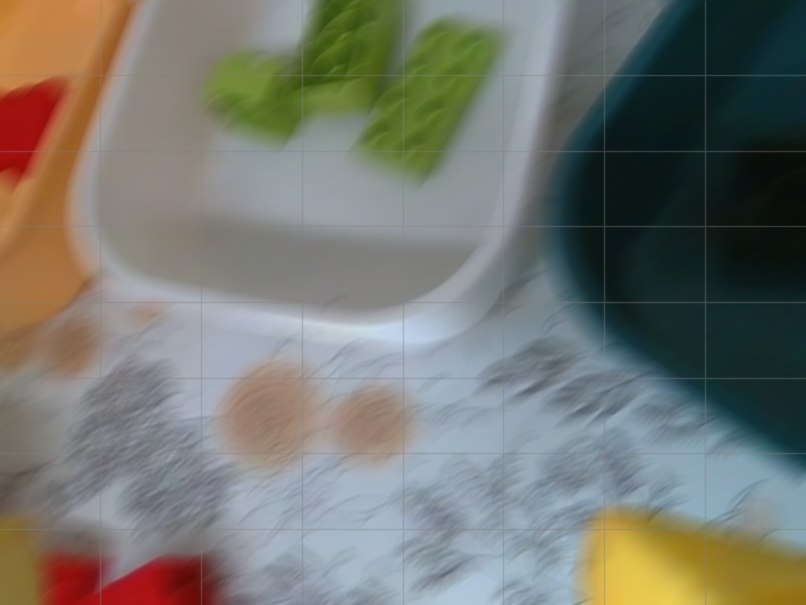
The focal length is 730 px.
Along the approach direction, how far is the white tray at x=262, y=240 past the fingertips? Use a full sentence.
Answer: The remaining forward travel before the fingers are even with the white tray at x=262, y=240 is 212mm.
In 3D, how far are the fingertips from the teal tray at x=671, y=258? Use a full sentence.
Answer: From the end effector fingertips to the teal tray at x=671, y=258 it is 190mm.
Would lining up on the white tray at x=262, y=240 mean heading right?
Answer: Nope.
